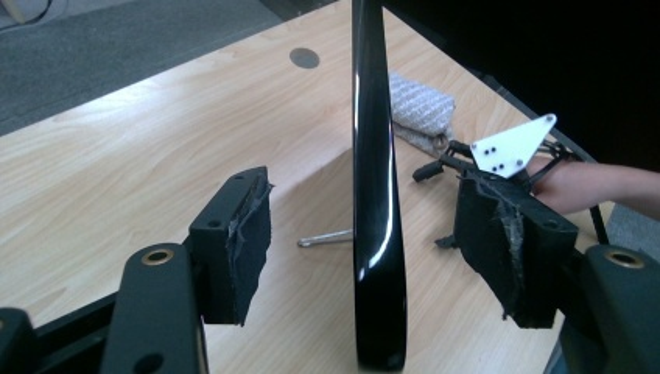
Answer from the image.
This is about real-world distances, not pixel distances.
I'd like to know the distance between the spot at pixel (x=8, y=200) and the spot at pixel (x=42, y=151).
approximately 0.062 m
I'd like to know the distance between the spot at pixel (x=558, y=287) and the spot at pixel (x=234, y=125).
approximately 0.427 m
I'd like to know the distance between the spot at pixel (x=11, y=239) and the spot at pixel (x=254, y=231).
approximately 0.370 m
By what amount is the spot at pixel (x=234, y=125) deeper than the spot at pixel (x=11, y=239)?
approximately 0.126 m
What depth does the camera see the spot at pixel (x=517, y=155) at?
approximately 0.337 m
What is the depth value of the spot at pixel (x=42, y=151)?
approximately 0.371 m
